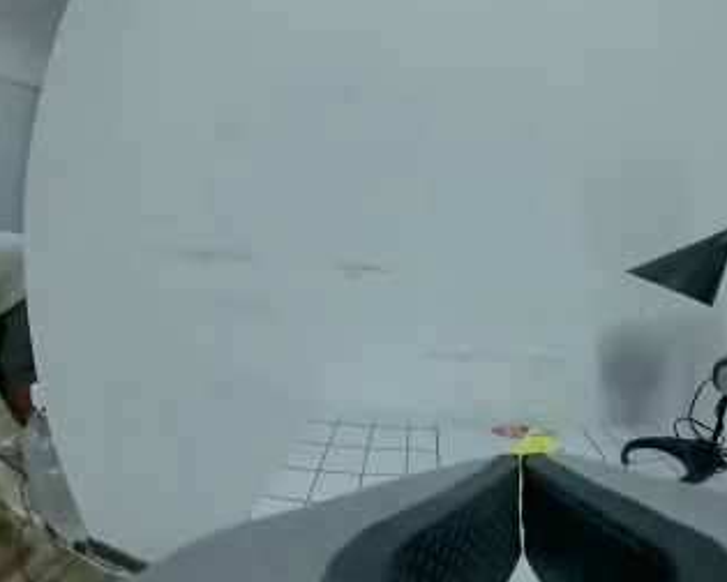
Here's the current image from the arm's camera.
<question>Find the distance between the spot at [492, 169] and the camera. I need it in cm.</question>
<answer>That's 58.8 cm.</answer>
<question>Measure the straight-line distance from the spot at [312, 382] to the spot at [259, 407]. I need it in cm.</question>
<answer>Somewhere around 14.1 cm.</answer>
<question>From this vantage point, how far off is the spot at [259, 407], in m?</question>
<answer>It's roughly 0.762 m from the lens.</answer>
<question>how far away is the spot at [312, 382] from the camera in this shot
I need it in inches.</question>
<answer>Depth: 28.5 in.</answer>
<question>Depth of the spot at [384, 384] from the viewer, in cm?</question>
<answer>68.8 cm or so.</answer>
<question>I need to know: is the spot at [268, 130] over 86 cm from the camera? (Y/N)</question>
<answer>N</answer>
